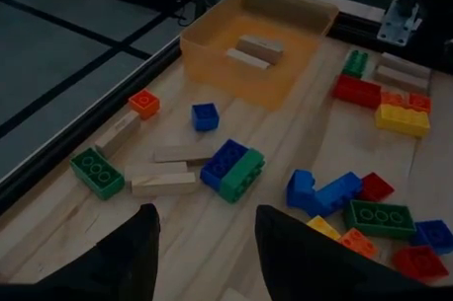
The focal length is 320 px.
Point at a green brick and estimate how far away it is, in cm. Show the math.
Position in the image: (95, 171)
Edges: (86, 184), (107, 162)
Size in pixels = sqrt((107 - 86)^2 + (184 - 162)^2) = 30 px
Actual size ≈ 3.5 cm
Distance from the camera = focal length * actual size / size in pixels = 320 * 3.5 / 30 = 37.3 cm
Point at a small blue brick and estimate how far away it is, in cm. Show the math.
Position in the image: (205, 116)
Edges: (203, 103), (206, 130)
Size in pixels = sqrt((206 - 203)^2 + (130 - 103)^2) = 27 px
Actual size ≈ 3.8 cm
Distance from the camera = focal length * actual size / size in pixels = 320 * 3.8 / 27 = 45.0 cm
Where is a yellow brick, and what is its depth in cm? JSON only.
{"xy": [399, 119], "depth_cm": 44.8}
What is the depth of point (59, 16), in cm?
227.3
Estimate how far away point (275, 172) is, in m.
0.41
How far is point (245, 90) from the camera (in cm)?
48.2
